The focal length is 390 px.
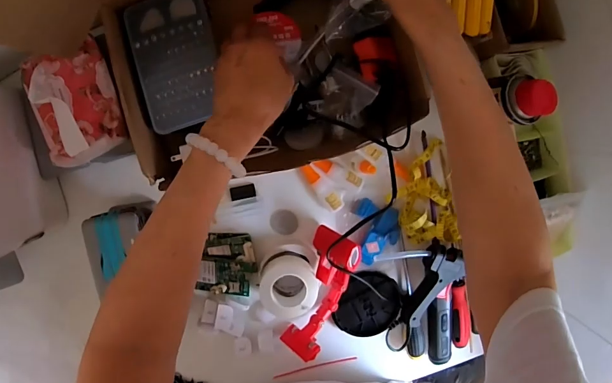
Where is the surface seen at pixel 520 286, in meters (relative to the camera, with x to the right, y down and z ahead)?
(0.161, 0.065, 0.253)

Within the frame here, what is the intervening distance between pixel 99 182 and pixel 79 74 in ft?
0.49

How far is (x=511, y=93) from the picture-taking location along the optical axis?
32.5cm

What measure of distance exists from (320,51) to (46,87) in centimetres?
30.2

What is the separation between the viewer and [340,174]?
456mm

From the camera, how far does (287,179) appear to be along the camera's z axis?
1.501 ft

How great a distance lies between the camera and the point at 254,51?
0.33 metres

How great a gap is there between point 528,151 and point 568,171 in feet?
0.21

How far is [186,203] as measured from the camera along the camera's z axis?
290 millimetres

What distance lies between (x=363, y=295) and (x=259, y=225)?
16.0cm

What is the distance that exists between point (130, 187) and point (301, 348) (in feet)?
0.95

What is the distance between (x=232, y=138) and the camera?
309mm

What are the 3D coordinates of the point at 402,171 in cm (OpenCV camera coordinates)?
(11.5, -2.6, 45.8)

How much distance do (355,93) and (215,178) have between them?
18.8 centimetres

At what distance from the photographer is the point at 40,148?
15.80 inches

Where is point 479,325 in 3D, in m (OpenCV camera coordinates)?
(0.145, 0.105, 0.285)

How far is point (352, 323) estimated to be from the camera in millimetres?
485

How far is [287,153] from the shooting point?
1.366 ft

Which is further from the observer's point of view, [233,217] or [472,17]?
[233,217]
